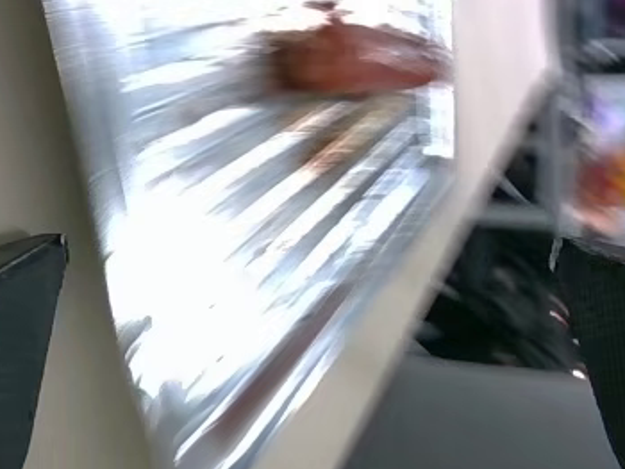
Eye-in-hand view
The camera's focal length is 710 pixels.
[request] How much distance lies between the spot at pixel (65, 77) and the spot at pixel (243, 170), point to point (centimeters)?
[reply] Estimated: 6.2 centimeters.
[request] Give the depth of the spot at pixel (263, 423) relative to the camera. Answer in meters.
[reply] Roughly 0.161 meters.
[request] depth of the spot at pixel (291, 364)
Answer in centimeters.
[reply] 17.6 centimeters, roughly.
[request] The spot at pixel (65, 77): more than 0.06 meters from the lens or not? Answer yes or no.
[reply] yes
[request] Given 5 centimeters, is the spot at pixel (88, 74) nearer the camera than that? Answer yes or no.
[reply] no
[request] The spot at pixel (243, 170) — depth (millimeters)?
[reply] Somewhere near 156 millimeters.
